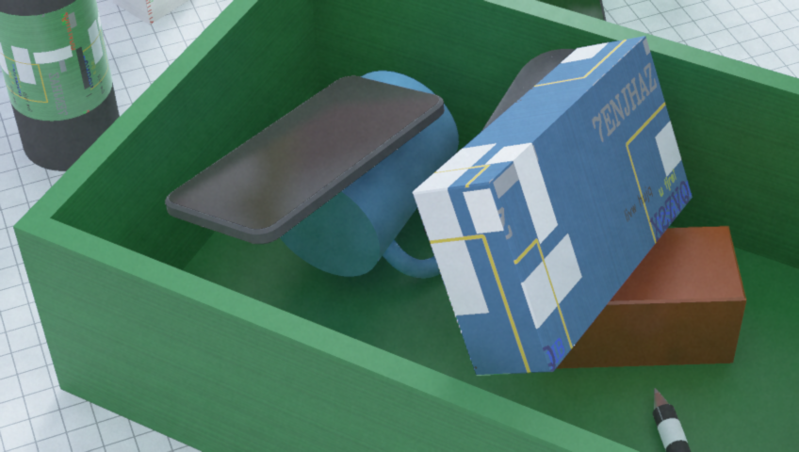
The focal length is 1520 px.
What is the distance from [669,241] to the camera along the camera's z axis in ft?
2.527

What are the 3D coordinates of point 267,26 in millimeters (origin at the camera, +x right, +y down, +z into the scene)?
(-72, -109, 829)

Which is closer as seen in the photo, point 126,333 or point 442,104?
point 126,333

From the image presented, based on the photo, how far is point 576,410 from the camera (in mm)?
760

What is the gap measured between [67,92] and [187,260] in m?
0.119

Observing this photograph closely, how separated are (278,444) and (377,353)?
0.326 ft

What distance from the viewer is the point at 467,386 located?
624 mm

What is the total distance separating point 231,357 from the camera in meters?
0.678

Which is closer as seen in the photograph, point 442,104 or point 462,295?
point 462,295

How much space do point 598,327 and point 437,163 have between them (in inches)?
5.06

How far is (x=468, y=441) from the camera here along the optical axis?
0.631 m

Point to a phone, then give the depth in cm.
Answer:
(303, 159), 74.1 cm

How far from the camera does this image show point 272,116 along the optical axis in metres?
0.871

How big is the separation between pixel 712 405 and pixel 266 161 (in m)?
0.254

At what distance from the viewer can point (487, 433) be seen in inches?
24.43

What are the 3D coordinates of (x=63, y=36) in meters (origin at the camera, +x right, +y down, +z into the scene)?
(-0.183, -0.104, 0.828)

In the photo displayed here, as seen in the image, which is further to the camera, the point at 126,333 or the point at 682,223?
the point at 682,223

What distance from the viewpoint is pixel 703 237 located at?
77.2 cm
